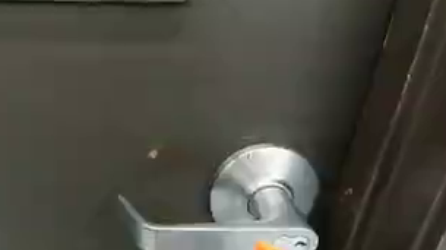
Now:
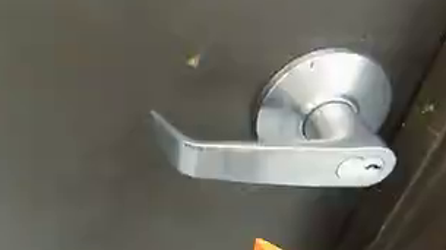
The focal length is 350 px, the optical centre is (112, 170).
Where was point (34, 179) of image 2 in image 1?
out of view
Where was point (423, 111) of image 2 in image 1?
[344, 194]
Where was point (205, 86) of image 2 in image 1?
[163, 174]
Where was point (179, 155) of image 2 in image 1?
[140, 236]
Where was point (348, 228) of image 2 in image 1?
out of view
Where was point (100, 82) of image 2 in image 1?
[73, 172]
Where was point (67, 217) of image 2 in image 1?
out of view
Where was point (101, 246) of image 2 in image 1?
out of view
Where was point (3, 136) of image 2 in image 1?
out of view
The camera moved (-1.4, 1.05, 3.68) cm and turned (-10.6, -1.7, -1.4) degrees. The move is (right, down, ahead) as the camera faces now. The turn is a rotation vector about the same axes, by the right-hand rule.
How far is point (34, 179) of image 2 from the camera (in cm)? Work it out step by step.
Match in image 1: out of view, so can't triangulate
Estimated depth ≈ 30.4 cm
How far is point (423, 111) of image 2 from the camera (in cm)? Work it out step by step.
Match in image 1: (344, 194)
Lens distortion: too large to triangulate
Estimated depth ≈ 22.6 cm
